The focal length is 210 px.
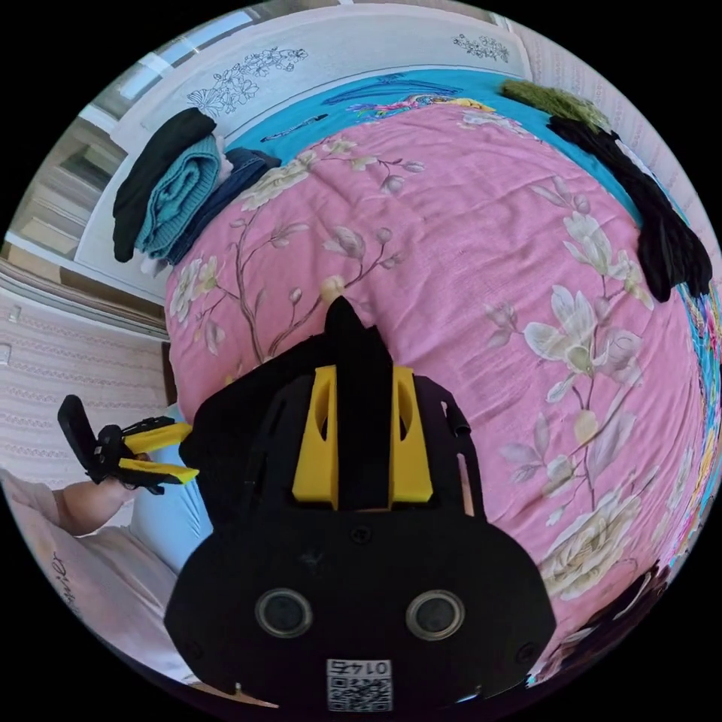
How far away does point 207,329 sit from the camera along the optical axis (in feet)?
0.746

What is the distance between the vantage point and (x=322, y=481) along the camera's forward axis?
0.202 ft

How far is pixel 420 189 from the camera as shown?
6.98 inches

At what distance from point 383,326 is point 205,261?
30.0 centimetres

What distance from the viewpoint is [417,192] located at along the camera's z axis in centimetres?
17.8

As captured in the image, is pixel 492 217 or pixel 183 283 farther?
pixel 183 283

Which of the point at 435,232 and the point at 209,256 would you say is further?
the point at 209,256

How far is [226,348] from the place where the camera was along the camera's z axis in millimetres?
213

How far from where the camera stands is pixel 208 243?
253mm

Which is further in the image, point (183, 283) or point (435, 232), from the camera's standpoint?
point (183, 283)

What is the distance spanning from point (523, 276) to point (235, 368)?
11.81 inches

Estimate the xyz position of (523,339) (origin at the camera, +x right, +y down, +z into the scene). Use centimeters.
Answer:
(13.3, -2.4, 14.2)

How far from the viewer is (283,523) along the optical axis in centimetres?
4.5

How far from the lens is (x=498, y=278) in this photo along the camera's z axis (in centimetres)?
15.1

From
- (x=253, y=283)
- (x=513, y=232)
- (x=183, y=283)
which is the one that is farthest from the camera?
(x=183, y=283)

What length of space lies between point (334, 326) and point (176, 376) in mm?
287

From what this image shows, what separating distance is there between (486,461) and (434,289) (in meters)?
0.146

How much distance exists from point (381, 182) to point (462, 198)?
0.097 m

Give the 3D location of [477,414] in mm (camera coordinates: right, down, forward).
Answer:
(89, 36, 147)

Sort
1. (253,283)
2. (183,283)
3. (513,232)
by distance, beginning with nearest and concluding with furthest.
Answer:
(513,232), (253,283), (183,283)

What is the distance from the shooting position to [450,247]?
0.534ft

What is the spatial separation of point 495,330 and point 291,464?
0.552 feet

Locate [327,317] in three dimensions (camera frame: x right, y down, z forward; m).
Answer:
(-0.030, -0.044, 0.178)
